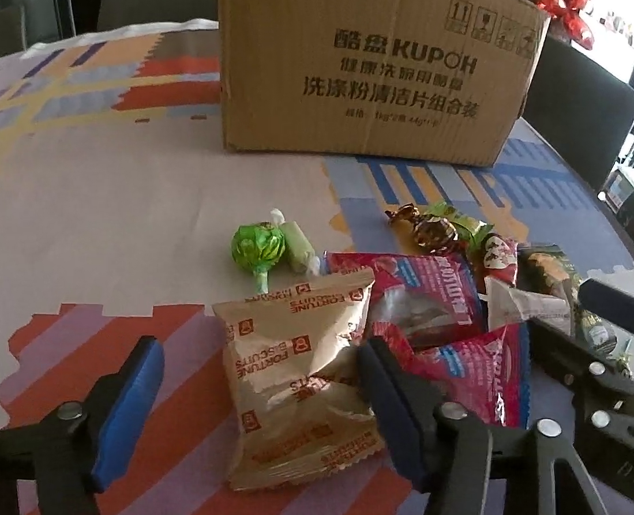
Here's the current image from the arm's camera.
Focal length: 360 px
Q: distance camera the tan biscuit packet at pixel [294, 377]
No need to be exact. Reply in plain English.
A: It's 11 cm away.
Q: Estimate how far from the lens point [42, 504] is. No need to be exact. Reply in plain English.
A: I'd estimate 4 cm.
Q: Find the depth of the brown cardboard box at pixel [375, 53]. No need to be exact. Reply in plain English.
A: Looks like 19 cm.
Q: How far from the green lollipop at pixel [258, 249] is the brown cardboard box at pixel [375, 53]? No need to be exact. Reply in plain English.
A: About 14 cm, straight-line.
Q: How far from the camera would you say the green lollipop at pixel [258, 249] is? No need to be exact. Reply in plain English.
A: 16 cm or so.
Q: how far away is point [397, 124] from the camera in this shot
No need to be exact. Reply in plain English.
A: That's 24 cm.
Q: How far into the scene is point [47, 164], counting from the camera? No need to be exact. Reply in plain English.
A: About 21 cm.
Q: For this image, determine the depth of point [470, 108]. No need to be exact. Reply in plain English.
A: Depth: 23 cm.
